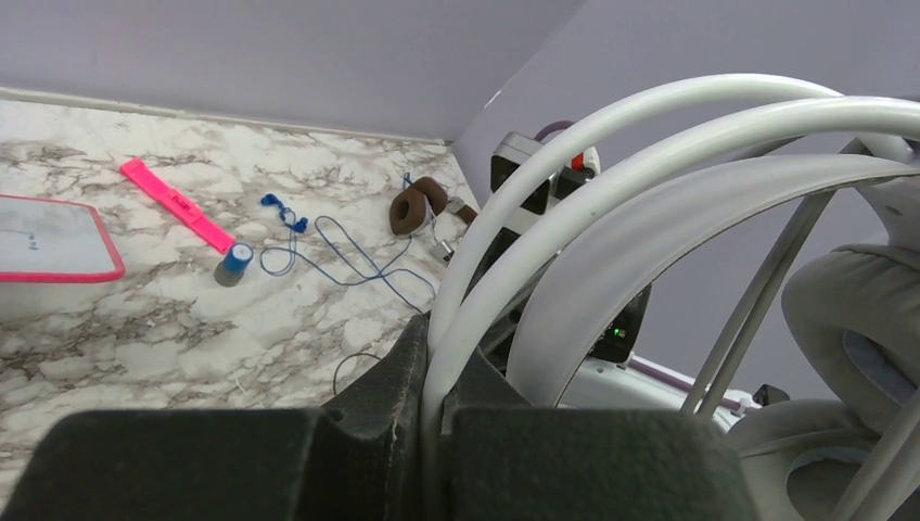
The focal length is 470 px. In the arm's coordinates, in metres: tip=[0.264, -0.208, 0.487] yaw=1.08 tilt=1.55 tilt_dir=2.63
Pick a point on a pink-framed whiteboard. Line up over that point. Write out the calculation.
Pink-framed whiteboard: at (59, 250)
Going straight down, the gripper lands at: (441, 325)
Offset right in the image ≈ -0.146 m
Offset up in the image ≈ 0.143 m
Image right, in the arm's axes = (cos(yaw), sin(yaw)) = (cos(1.08), sin(1.08)) = (0.471, 0.882)
Image up, in the arm's axes = (-sin(yaw), cos(yaw)) = (-0.882, 0.471)
Move = offset right * image right + offset up * image up = -0.146 * (0.471, 0.882) + 0.143 * (-0.882, 0.471) = (-0.195, -0.061) m
Target = tip + move = (0.264, -0.208) + (-0.195, -0.061) = (0.069, -0.269) m
Length of the move = sqrt((-0.195)^2 + (-0.061)^2) = 0.204 m
Lined up to begin with (within 0.02 m)? 0.204 >= 0.02, so no
